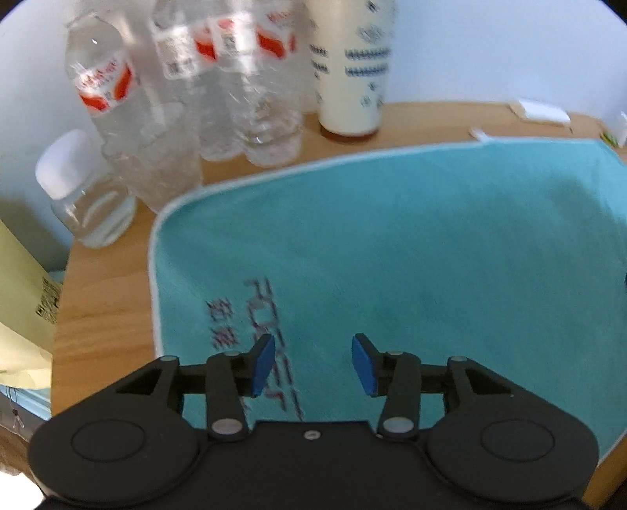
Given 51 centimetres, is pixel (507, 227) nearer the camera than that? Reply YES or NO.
YES.
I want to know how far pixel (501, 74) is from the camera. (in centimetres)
28.9 centimetres.
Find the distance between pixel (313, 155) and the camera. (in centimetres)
28.0 centimetres.
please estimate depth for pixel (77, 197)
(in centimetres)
19.2 centimetres.
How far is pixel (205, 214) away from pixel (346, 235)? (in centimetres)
12.5 centimetres.
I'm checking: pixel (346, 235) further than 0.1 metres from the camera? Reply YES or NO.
YES.
